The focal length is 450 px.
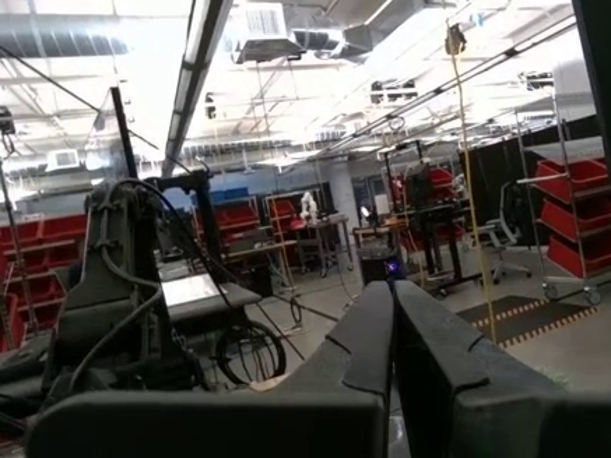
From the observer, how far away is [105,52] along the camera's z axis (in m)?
3.751

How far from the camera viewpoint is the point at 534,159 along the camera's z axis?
445.1 cm

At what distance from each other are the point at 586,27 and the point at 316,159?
4.883 meters

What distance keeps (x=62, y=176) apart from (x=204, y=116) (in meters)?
1.666

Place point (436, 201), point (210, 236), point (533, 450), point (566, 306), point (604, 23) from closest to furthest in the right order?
point (533, 450), point (604, 23), point (210, 236), point (566, 306), point (436, 201)

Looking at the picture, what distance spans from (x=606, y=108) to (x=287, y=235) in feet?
16.160

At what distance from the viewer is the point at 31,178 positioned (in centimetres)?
507.3

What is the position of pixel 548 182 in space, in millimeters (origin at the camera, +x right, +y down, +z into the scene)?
(2323, -447, 4135)

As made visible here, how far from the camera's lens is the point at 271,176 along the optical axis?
5.724m

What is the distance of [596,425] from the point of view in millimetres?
33

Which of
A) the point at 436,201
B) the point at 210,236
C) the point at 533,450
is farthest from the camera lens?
the point at 436,201

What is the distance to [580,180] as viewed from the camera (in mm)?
3945

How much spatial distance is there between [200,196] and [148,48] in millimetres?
2578

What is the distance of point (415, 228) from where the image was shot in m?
5.573

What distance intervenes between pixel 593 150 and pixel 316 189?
10.170 ft

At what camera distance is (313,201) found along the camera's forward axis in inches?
227.13

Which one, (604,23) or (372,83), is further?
(372,83)

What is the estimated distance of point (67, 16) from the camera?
3585mm

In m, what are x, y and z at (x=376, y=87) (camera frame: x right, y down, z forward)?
(0.870, -1.714, 5.435)

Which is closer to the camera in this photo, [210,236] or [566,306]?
[210,236]

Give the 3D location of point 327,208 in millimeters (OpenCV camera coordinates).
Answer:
(300, -258, 5828)

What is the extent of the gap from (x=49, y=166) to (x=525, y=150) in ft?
16.203

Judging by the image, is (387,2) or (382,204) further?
(382,204)
